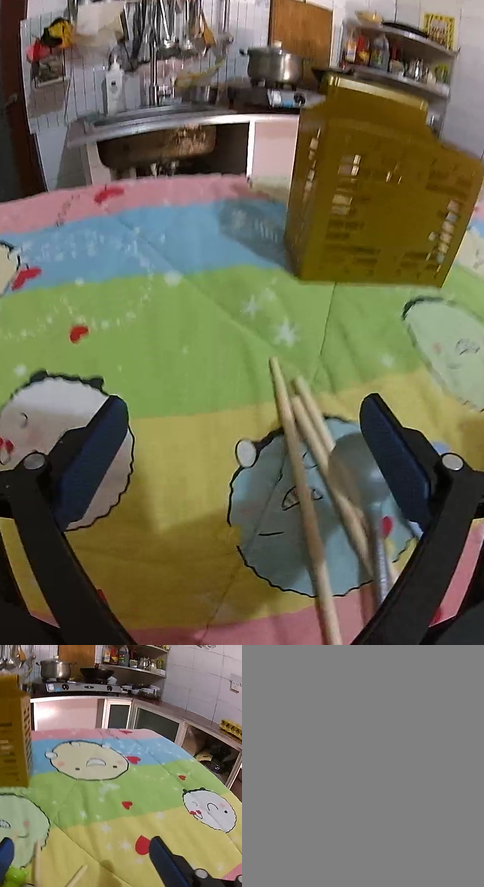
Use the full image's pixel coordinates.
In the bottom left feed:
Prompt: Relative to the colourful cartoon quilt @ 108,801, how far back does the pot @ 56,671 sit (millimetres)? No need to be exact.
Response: 881

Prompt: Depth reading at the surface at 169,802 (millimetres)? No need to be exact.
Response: 238

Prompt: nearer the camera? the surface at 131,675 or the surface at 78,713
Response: surface at 78,713

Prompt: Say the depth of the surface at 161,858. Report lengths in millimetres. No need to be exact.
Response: 93

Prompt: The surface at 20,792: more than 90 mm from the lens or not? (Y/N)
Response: Y.

